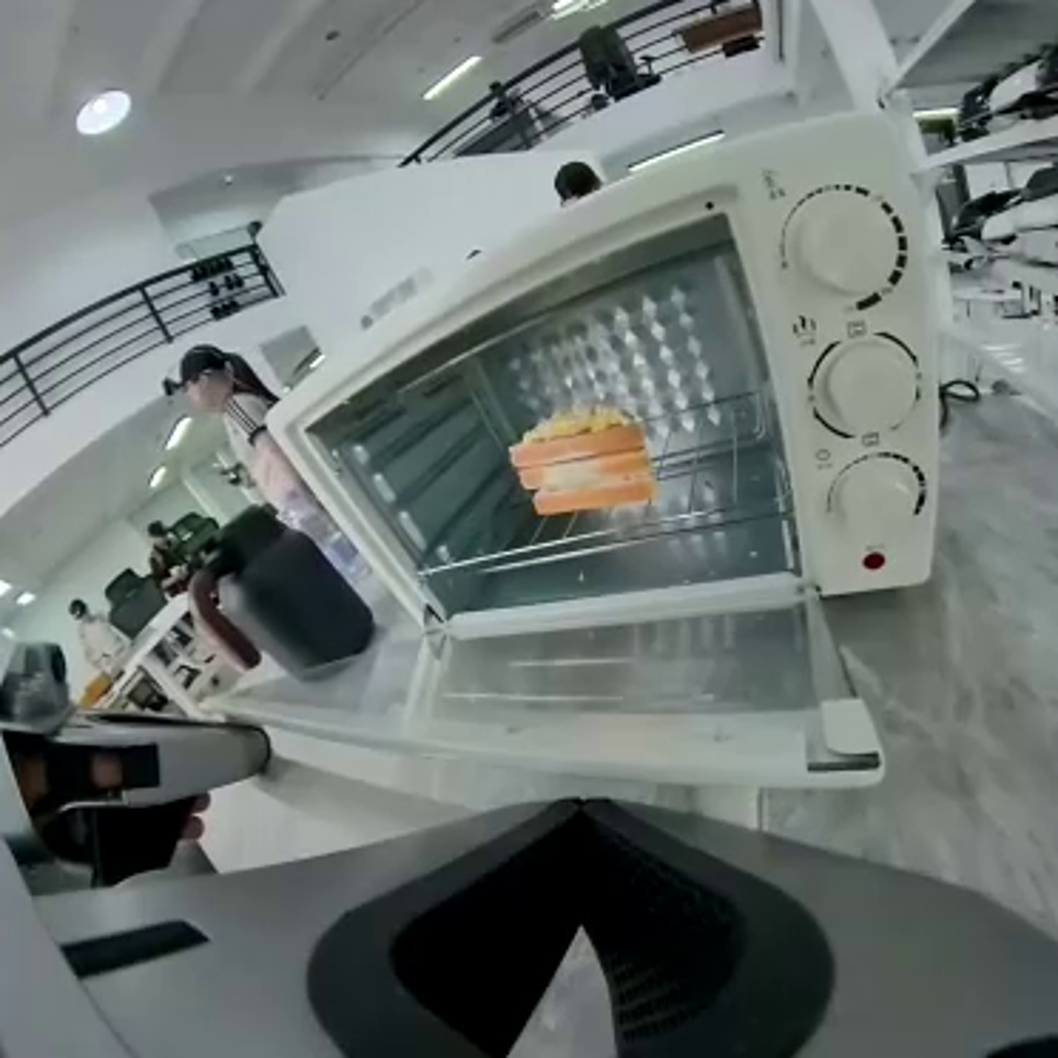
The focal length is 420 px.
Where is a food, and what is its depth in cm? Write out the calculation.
Pixel: (578, 459)
Edges: (573, 410), (587, 506)
Size in pixels = √((587 − 573)² + (506 − 410)²) = 97 px
Physical size ≈ 7.1 cm
Depth = focal length × physical size ÷ size in pixels = 420 × 7.1 ÷ 97 = 30.7 cm
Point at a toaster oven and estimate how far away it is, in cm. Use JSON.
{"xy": [718, 291], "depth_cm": 35.3}
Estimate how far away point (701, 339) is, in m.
0.384
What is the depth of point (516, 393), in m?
0.481
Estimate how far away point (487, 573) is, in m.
0.447
